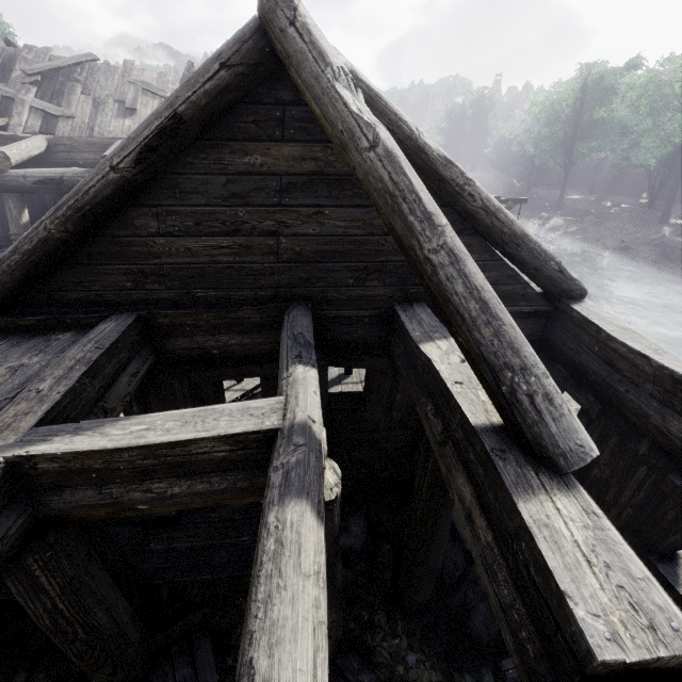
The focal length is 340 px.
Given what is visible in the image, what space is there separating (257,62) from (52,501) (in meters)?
4.38

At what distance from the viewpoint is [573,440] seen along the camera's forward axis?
2242mm

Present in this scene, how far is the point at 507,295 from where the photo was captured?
5105 mm

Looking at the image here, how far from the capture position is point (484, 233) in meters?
4.61

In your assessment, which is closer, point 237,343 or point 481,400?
point 481,400

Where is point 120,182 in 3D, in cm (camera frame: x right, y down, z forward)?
(-246, -177, 381)

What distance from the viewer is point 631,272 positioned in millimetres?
21828

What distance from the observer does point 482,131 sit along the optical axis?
48594mm

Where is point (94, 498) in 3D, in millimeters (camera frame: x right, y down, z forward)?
(-1936, 1233, 2676)

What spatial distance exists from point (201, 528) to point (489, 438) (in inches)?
180

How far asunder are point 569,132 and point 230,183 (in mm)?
40347

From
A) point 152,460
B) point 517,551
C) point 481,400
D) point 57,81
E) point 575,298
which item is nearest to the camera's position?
point 517,551

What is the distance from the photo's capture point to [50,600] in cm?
297

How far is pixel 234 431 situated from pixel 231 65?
3.55 meters

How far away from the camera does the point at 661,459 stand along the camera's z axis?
12.6 ft

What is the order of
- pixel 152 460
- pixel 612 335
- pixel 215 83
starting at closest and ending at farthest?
pixel 152 460 → pixel 215 83 → pixel 612 335

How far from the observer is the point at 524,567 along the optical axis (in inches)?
78.4

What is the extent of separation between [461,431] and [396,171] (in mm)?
2168

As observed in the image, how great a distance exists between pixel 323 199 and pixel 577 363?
4195 millimetres

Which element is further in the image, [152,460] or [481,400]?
[481,400]

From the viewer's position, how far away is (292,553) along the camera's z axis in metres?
1.75

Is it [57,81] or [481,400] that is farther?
[57,81]

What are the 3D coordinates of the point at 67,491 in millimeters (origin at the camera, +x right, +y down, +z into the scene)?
(-2137, 1179, 2666)
